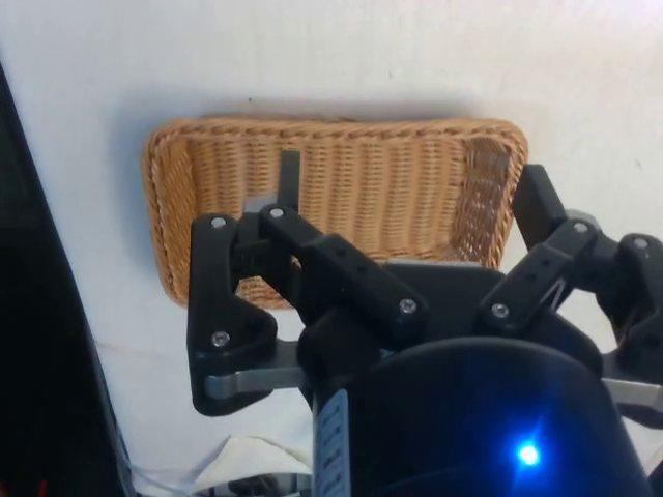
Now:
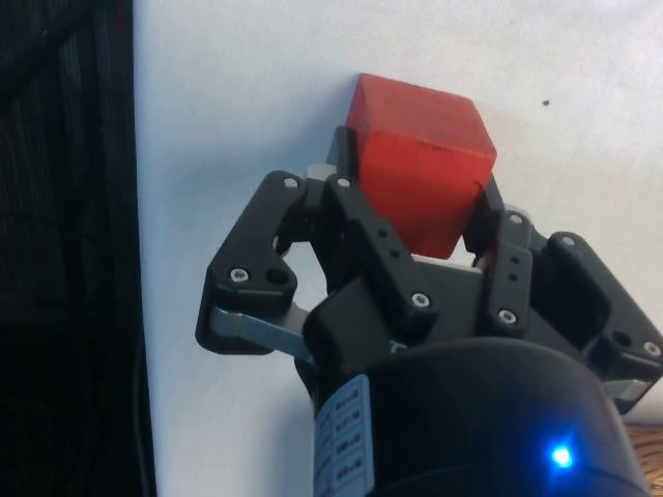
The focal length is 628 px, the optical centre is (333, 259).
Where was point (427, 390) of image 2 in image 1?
on the gripper
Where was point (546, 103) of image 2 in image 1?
out of view
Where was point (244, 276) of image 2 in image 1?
moved
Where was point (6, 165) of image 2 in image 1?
out of view
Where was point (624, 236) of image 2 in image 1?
out of view
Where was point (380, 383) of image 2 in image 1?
on the gripper
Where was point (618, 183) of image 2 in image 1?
out of view
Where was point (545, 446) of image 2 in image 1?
on the gripper
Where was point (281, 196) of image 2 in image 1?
moved
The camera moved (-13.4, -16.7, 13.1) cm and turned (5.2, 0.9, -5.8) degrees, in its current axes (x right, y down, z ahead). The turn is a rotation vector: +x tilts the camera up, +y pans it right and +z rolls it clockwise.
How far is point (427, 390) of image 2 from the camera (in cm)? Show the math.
In image 1: it moves with the camera, so can't triangulate
Depth ≈ 11.1 cm
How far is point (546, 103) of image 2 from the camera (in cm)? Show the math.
In image 1: out of view, so can't triangulate
Depth ≈ 26.1 cm
